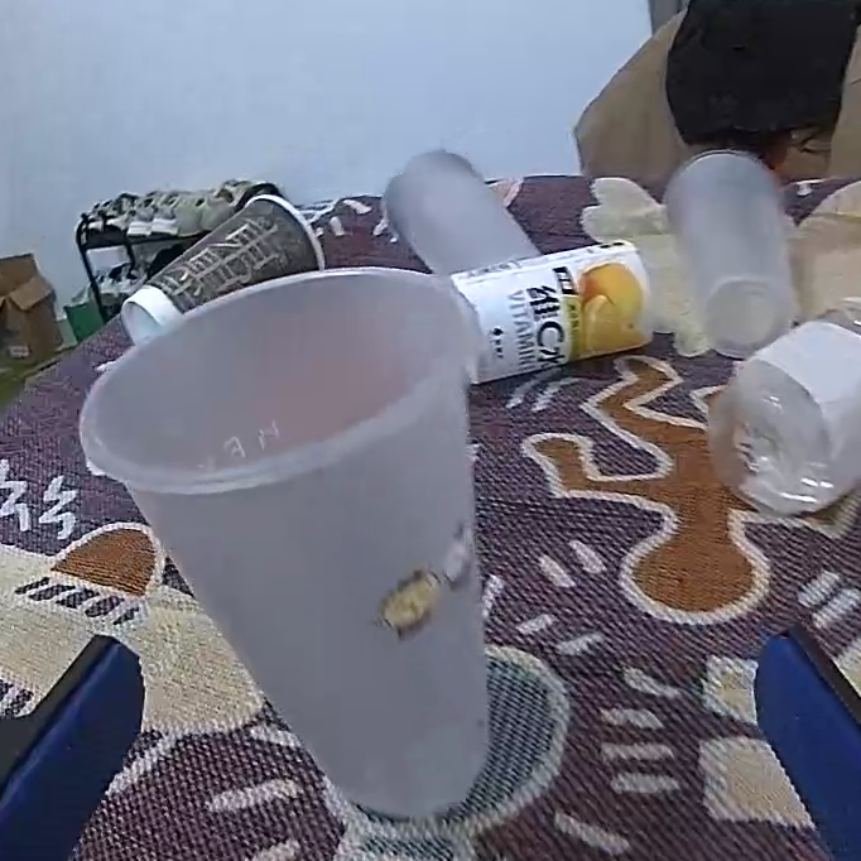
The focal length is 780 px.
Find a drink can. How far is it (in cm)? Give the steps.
Location: (582, 303)
Edges: (544, 255), (568, 361)
Span in the image = √((568 − 544)² + (361 − 255)²) = 109 px
True span ≈ 5.9 cm
Distance = focal length × true span ÷ span in the image = 780 × 5.9 ÷ 109 = 42.2 cm
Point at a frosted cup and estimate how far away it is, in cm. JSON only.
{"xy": [371, 587], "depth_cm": 15.4}
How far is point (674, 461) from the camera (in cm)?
35.1
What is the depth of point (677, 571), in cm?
29.4
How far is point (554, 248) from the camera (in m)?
0.599
